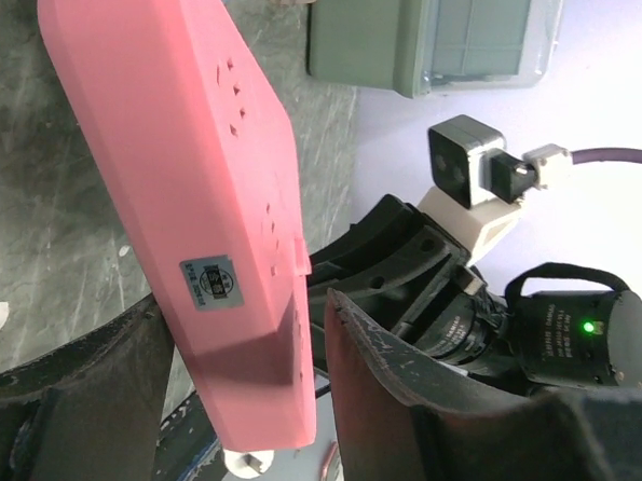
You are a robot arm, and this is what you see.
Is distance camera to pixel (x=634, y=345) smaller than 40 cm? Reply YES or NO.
YES
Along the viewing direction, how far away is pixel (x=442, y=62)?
43.0 cm
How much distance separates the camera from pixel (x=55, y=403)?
6.2 cm
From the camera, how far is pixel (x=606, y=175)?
67.3 cm
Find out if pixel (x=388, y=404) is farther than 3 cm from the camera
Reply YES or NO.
YES
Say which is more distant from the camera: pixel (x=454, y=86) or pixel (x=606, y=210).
pixel (x=606, y=210)
